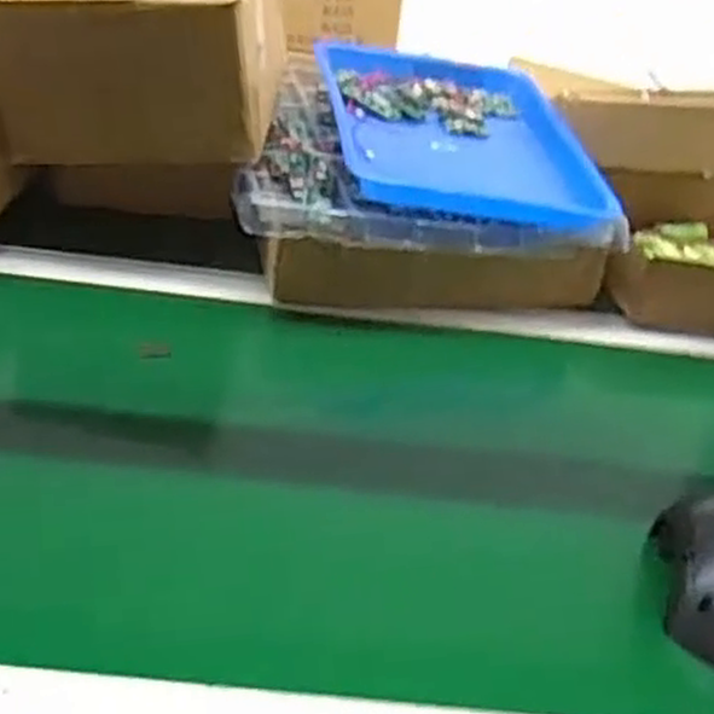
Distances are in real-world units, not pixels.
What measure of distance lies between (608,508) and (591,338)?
0.198 metres

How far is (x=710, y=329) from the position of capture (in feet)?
2.963

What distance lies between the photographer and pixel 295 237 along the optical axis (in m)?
0.801

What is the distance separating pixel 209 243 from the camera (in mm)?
1004

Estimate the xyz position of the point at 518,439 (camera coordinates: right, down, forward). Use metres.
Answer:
(0.166, 0.086, 0.995)

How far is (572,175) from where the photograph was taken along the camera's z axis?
0.932 metres

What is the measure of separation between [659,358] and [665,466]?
0.118 m

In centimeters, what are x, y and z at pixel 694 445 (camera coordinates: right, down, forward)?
(33.0, 8.8, 95.5)

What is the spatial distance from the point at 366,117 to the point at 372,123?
13 millimetres

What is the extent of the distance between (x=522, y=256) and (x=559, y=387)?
182 millimetres

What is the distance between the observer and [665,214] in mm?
1085

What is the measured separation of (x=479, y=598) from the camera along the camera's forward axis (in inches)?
28.36

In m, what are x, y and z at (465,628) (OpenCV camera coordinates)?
(0.081, 0.206, 0.717)

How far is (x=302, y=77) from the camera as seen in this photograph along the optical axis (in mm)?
1072

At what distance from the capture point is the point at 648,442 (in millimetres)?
971

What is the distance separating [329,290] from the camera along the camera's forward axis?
841mm

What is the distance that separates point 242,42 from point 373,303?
24.6cm
